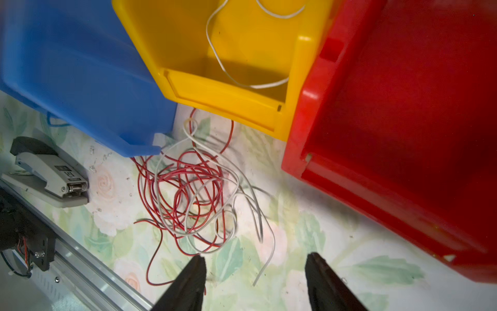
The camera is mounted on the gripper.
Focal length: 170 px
> Q: fingertip offset to the blue bin at column 73, row 65 in gripper frame?
Left: 99 mm, up: 89 mm and forward: 44 mm
> How far apart are the fingertips and the stapler?
~309 mm
> Lateral shift needed to align the end effector with the yellow bin at column 266, row 48?
Right: 12 mm
> In the direction the gripper is pointing, how far off is the yellow bin at column 266, row 48?
~111 mm
> vertical offset of the yellow bin at column 266, row 48 from the tool axis in the gripper's frame?
Up: 102 mm
